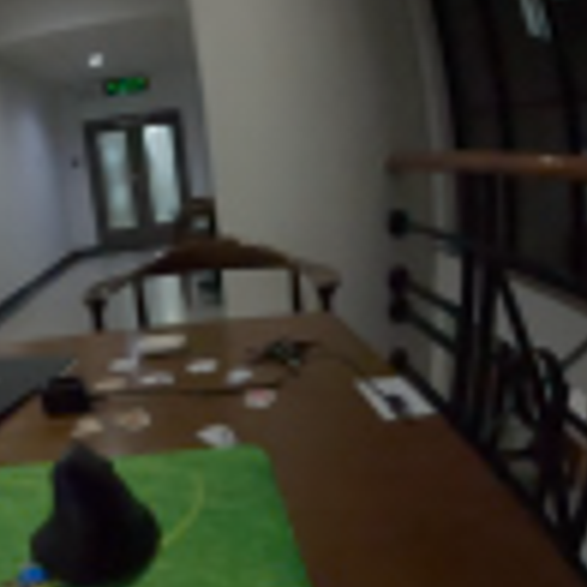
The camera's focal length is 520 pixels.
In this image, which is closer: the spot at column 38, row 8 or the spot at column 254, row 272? the spot at column 254, row 272
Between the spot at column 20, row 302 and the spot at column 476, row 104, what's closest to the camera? the spot at column 20, row 302
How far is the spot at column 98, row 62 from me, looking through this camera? about 17.9 ft
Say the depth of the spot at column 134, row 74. about 21.0 ft
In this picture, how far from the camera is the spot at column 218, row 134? about 6.2 ft
